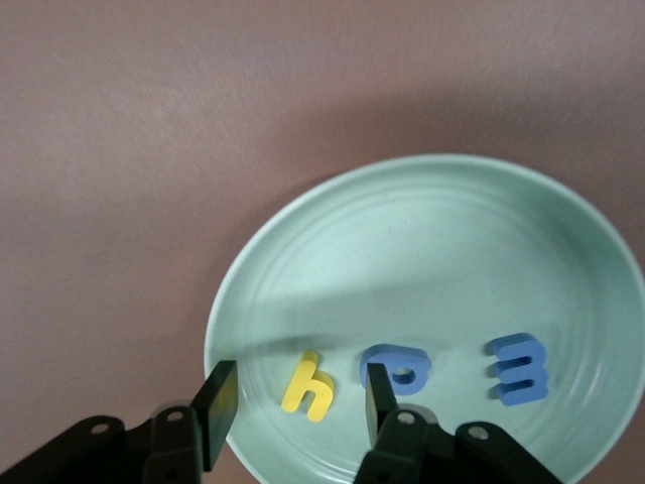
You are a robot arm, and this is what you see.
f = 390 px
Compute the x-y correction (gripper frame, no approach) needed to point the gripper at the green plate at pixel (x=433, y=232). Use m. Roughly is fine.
The alignment correction needed for the green plate at pixel (x=433, y=232) in the gripper's frame is 0.06 metres to the right and 0.07 metres up.

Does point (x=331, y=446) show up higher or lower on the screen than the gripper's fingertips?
In the image, point (x=331, y=446) appears lower than the gripper's fingertips.

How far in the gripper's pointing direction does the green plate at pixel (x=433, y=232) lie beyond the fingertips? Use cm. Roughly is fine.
Around 2 centimetres forward.

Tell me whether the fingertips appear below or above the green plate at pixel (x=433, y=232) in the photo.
The fingertips appear below the green plate at pixel (x=433, y=232) in the photo.

